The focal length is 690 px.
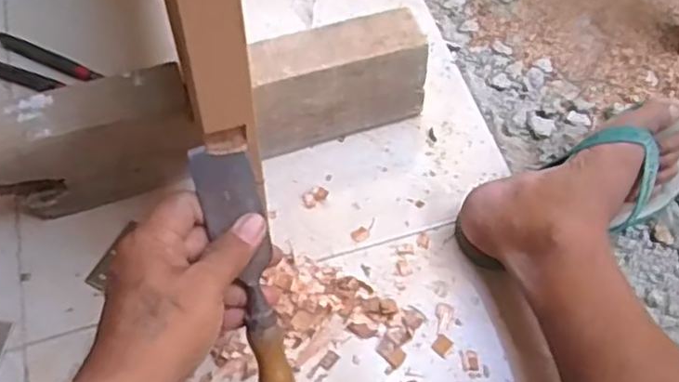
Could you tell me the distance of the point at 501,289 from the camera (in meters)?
0.65

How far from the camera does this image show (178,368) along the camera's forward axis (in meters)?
0.39

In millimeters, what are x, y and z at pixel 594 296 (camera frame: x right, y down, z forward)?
(202, 84, 531)

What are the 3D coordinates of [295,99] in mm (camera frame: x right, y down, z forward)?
(-42, -89, 680)

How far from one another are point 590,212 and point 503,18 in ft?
1.25

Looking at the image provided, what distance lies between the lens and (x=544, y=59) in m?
0.85

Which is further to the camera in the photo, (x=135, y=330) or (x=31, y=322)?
(x=31, y=322)

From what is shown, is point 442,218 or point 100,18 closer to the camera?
point 442,218

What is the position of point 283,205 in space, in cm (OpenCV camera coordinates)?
(-5.6, 1.5, 71.0)

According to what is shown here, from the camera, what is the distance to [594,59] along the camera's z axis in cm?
83.4

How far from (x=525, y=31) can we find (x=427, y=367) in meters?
0.47

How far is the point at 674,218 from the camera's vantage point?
2.270 feet

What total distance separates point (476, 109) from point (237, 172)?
0.40m

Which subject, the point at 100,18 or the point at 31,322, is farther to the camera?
the point at 100,18

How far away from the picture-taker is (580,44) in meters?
0.85

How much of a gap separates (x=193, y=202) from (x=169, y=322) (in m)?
0.09

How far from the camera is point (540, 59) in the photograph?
0.85 m

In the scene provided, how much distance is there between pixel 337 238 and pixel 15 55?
449mm

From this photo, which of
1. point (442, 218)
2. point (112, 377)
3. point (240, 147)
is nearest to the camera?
point (112, 377)

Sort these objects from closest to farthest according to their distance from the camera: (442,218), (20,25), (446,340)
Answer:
1. (446,340)
2. (442,218)
3. (20,25)

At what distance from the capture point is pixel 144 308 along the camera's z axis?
39.0 centimetres

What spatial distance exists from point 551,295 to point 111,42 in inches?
23.87

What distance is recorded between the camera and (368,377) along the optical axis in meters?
0.62
